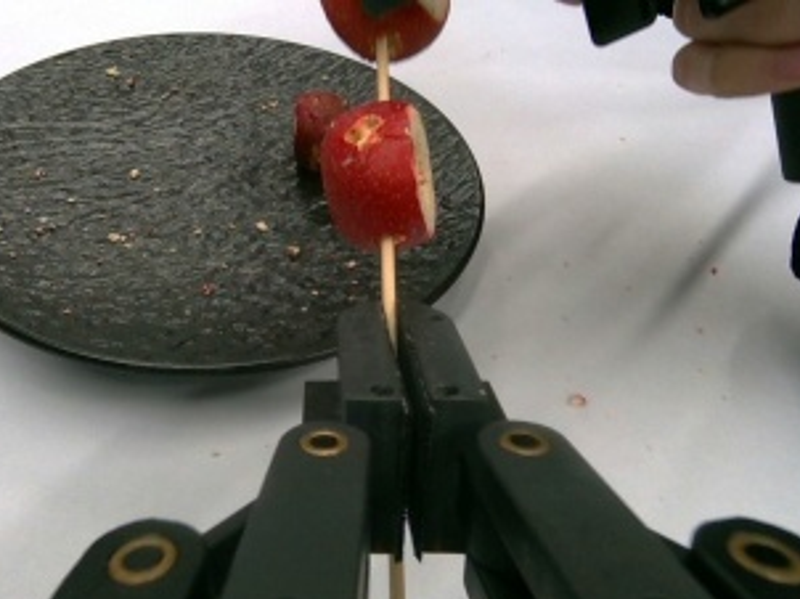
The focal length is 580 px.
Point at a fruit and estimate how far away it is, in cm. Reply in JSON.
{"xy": [374, 165], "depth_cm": 9.8}
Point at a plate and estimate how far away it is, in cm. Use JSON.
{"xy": [123, 221], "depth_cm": 21.0}
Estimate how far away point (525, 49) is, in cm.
37.1
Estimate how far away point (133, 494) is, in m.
0.16
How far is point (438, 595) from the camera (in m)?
0.15
